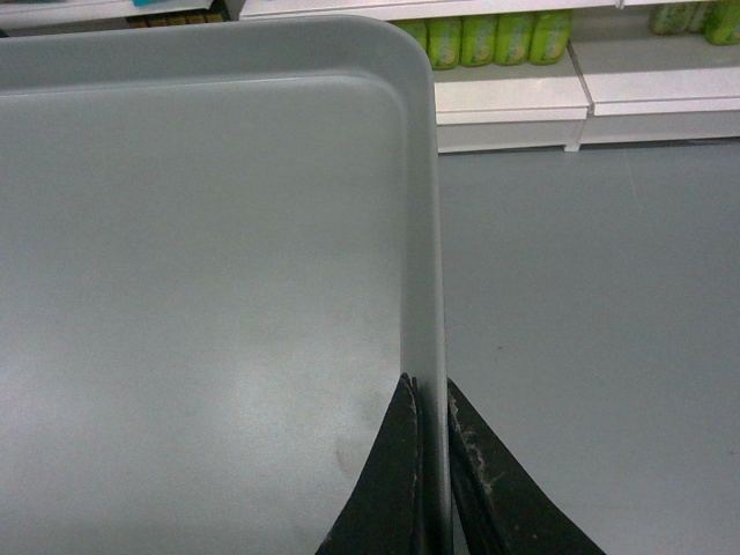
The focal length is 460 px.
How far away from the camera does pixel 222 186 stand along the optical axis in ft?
0.44

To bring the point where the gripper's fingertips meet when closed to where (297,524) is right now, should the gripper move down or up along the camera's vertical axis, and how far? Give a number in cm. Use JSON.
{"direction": "down", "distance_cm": 2.5}

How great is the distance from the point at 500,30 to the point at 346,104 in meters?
1.33

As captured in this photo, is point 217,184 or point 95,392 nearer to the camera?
point 95,392

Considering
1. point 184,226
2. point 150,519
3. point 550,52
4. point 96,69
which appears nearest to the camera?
point 150,519

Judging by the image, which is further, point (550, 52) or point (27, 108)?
point (550, 52)

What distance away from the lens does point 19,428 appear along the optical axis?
0.11 metres

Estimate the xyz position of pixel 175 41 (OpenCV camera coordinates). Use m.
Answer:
(-0.064, -0.079, 0.145)

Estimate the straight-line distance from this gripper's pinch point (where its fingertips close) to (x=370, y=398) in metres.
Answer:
0.01

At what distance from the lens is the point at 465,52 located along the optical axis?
1307 mm

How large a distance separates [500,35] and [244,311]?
1396mm

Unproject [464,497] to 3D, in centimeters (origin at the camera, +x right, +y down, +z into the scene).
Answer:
(1.5, 3.6, 7.8)

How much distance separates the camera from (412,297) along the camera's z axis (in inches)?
4.29

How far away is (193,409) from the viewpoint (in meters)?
0.11

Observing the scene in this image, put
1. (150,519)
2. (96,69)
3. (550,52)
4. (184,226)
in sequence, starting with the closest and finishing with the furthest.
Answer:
(150,519) < (184,226) < (96,69) < (550,52)

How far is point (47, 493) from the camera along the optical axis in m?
0.10

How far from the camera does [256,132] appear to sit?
0.14m

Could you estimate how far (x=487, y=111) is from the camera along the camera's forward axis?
4.017 ft

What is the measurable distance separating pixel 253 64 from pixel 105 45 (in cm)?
4.8

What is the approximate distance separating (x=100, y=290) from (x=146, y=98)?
74 millimetres

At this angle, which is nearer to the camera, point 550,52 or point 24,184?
point 24,184

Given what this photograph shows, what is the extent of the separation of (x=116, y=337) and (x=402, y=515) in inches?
3.54

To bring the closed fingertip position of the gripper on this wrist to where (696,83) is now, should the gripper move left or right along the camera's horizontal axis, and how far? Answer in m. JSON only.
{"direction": "right", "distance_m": 0.833}

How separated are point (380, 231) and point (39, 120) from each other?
0.421ft

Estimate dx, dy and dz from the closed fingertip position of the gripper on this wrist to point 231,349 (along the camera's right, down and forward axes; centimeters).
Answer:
(-4.5, -0.8, 1.2)

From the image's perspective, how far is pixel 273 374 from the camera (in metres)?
0.11

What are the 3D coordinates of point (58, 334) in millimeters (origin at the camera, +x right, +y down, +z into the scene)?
(-82, 12, 117)
